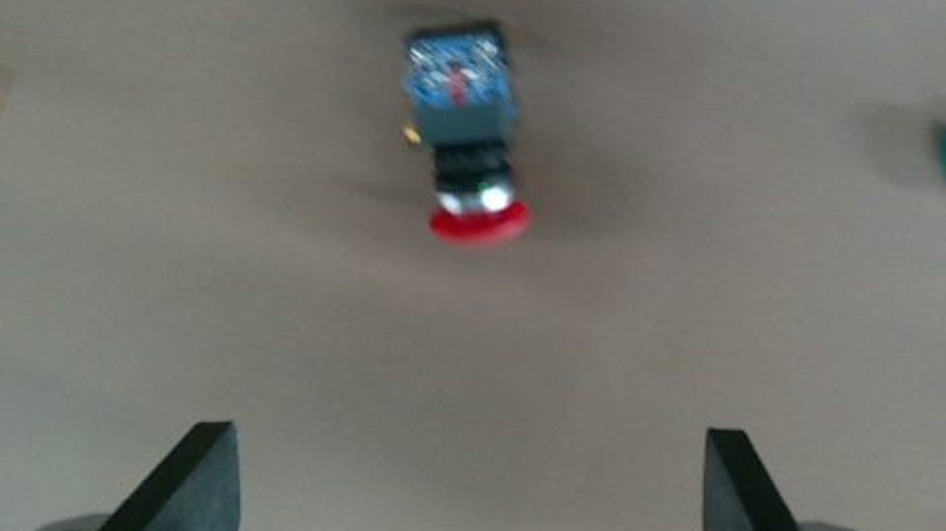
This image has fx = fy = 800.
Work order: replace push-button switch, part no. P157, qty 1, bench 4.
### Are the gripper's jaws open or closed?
Open, spread wide apart

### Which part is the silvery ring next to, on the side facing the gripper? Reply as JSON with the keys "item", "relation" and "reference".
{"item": "silvery ring", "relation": "next to", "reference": "red round cap"}

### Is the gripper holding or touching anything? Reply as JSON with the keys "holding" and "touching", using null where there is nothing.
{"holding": null, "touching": null}

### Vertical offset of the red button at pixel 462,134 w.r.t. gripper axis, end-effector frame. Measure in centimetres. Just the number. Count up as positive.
5.3

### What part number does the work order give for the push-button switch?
The work order gives part number P157.

